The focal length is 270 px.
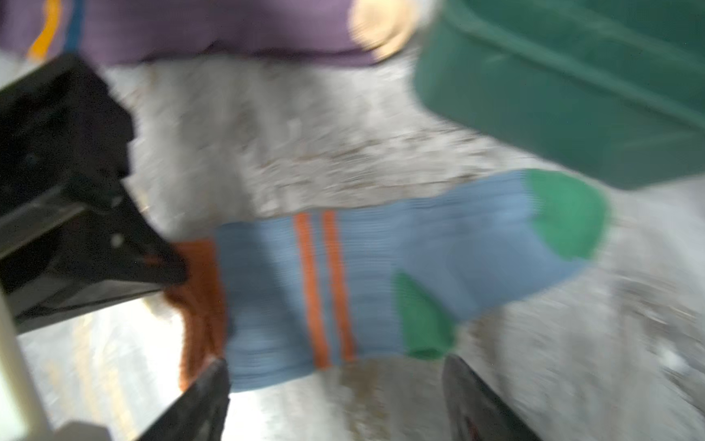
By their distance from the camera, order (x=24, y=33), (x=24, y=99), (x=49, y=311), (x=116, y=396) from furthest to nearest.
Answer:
(x=24, y=33)
(x=116, y=396)
(x=49, y=311)
(x=24, y=99)

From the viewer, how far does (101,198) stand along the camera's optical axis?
0.254 feet

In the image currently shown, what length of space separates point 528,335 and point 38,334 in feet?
1.058

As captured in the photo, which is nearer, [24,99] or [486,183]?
[24,99]

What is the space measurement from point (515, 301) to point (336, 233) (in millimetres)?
142

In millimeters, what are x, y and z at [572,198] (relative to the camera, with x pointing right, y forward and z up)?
(161, 210, 15)

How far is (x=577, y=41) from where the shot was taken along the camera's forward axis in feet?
0.625

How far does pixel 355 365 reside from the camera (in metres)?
0.182

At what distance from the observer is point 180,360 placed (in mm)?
165

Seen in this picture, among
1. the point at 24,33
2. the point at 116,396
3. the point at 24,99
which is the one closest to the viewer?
the point at 24,99

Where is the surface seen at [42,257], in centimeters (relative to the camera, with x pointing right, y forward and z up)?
(-9.9, 8.2, -1.1)

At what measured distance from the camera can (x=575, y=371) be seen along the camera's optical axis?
0.206 meters

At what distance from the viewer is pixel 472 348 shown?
0.648 feet

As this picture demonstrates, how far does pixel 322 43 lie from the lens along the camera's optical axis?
0.736 feet

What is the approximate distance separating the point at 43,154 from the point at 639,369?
348mm

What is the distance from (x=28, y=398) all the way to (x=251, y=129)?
0.180 meters

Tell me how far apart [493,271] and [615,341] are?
0.340 ft

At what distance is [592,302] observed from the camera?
221 mm

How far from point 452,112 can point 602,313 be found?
0.184 metres

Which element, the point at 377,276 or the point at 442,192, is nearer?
the point at 377,276

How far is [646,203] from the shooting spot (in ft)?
0.817

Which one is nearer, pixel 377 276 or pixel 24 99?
pixel 24 99

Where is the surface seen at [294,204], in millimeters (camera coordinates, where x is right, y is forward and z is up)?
(-44, 199, 11)
